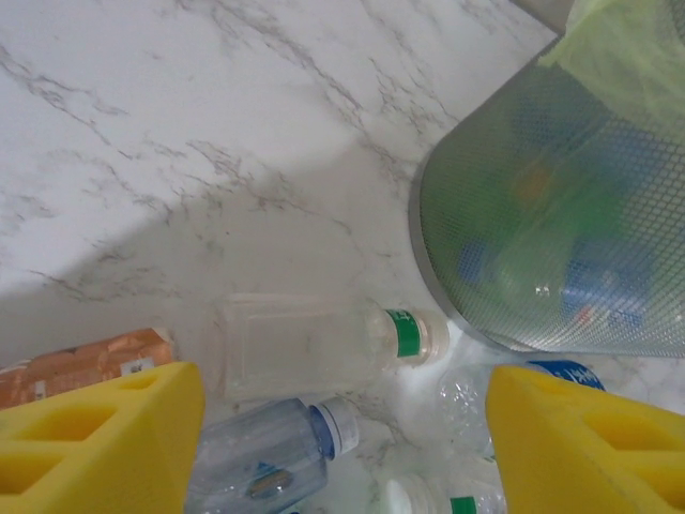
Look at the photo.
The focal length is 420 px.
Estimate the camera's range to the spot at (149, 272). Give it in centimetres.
25.9

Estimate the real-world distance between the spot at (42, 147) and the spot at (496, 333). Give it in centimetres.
33.2

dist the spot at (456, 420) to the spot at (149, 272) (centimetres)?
24.6

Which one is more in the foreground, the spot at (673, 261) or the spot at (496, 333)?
spot at (673, 261)

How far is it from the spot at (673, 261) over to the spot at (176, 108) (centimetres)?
30.1

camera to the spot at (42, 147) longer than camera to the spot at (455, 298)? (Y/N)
N

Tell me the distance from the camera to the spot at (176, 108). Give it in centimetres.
28.9

